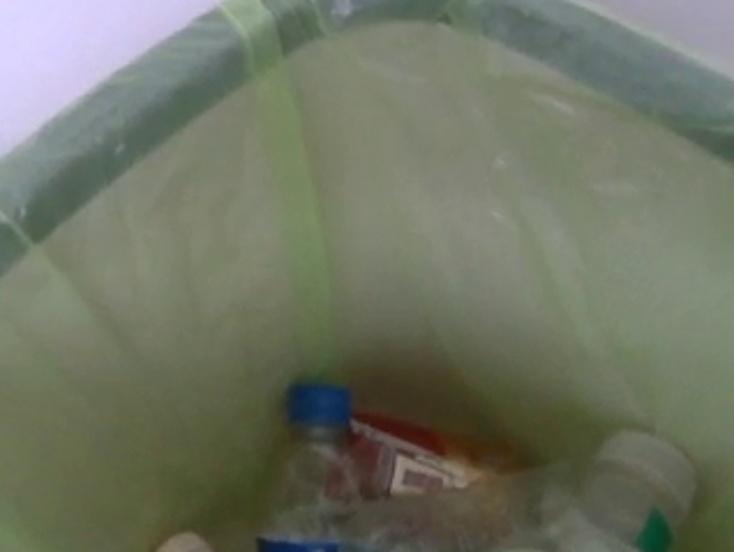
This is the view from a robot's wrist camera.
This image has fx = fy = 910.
The distance from the camera to the spot at (215,433) is 41.3 cm.
The distance from the camera to the spot at (204,273) is 33.7 cm.
Judging by eye, the spot at (377,65) is 31.2 cm from the camera.
From the viewpoint of this photo, the spot at (515,128) is 31.4 cm away.
